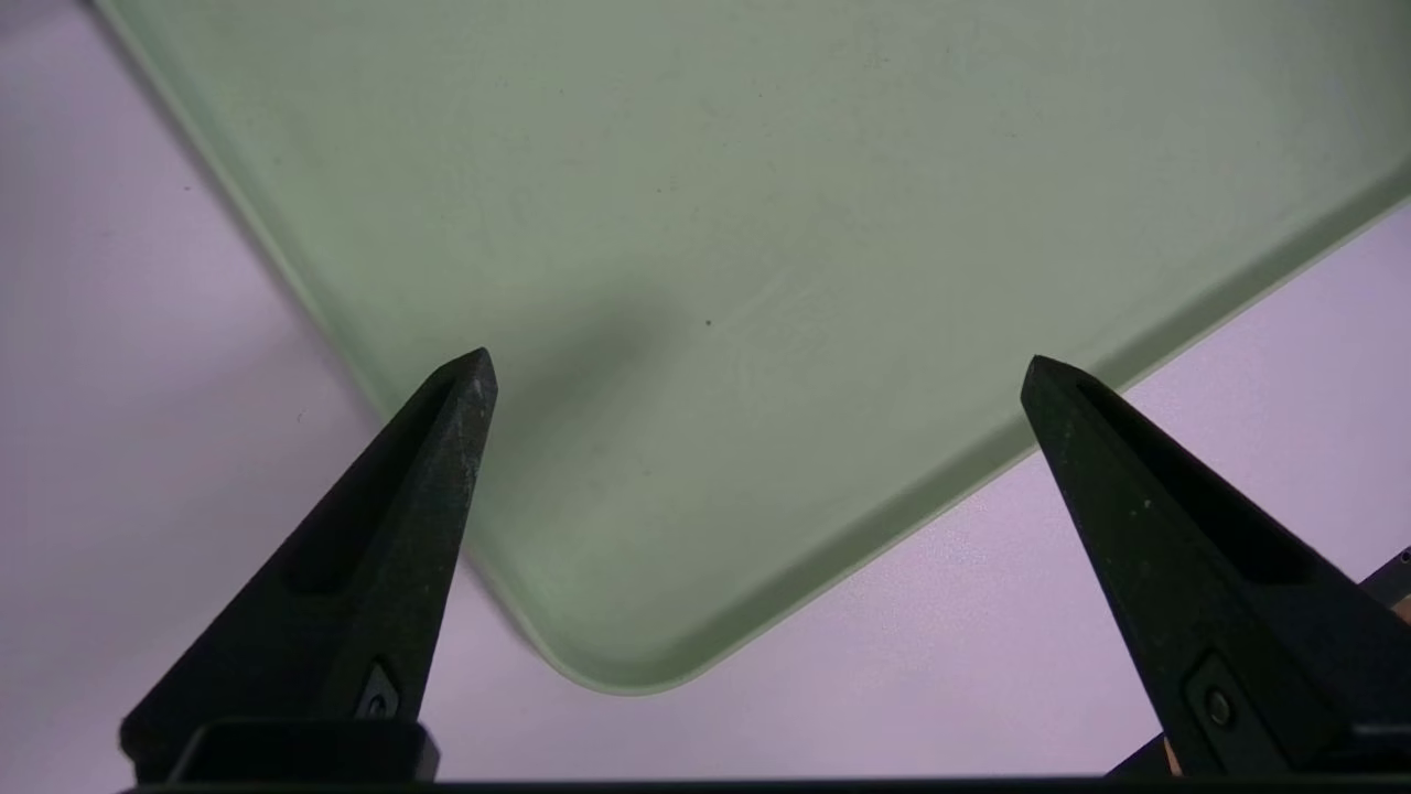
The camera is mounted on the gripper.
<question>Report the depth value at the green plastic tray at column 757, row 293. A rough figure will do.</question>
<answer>212 millimetres.</answer>
